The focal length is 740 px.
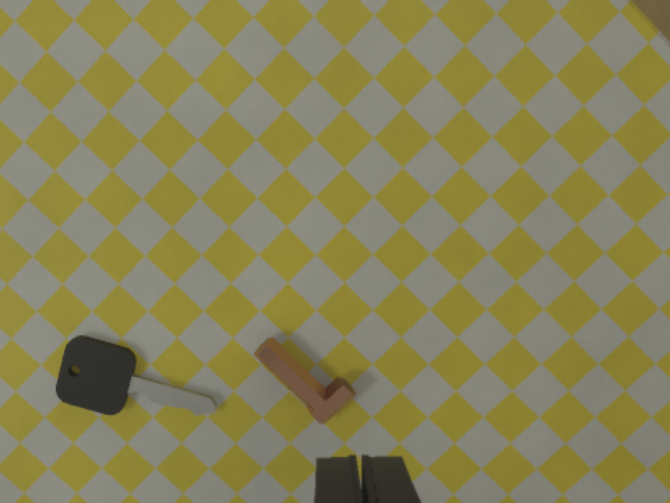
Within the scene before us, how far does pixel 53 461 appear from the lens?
0.855 ft

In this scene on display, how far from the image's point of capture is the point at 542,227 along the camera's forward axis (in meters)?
0.249

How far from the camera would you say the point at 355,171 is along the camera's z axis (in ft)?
0.802

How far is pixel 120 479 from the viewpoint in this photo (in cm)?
26.2

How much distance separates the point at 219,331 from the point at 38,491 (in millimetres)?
90

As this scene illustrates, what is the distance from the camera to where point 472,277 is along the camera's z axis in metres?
0.251

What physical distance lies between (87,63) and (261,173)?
2.63 inches

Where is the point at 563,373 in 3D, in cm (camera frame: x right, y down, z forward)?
(7.8, 4.2, 25.8)

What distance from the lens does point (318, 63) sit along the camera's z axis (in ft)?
0.781

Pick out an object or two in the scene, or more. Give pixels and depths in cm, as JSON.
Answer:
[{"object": "hex key", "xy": [304, 383], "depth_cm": 24.8}]

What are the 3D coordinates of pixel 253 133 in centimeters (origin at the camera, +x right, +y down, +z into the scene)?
(-2.7, -3.9, 24.2)

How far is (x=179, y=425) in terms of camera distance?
0.259m

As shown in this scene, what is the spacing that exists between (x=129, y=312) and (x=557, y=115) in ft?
0.516

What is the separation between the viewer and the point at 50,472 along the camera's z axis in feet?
0.857

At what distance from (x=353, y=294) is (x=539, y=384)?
72 millimetres
